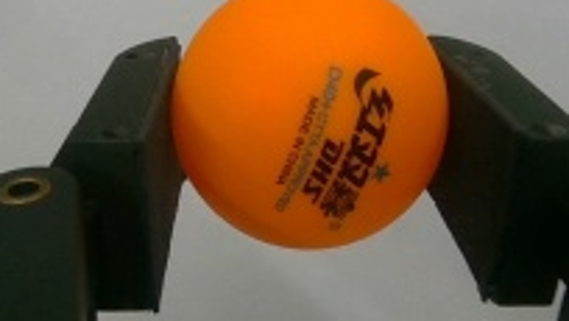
- please estimate depth for the ball at 308,110
Give it in mm. Return JSON.
- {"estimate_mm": 82}
- what's the real distance the point at 51,255 to the ball at 308,110
Give it in mm. Return JSON.
- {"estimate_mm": 37}
- I wonder if the point at 458,34 is further away from the camera than the point at 51,255. Return JSON.
- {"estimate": true}
- Roughly how far is the point at 567,76 from the point at 550,18 in the actual scene in mm? Return JSON.
- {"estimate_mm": 26}
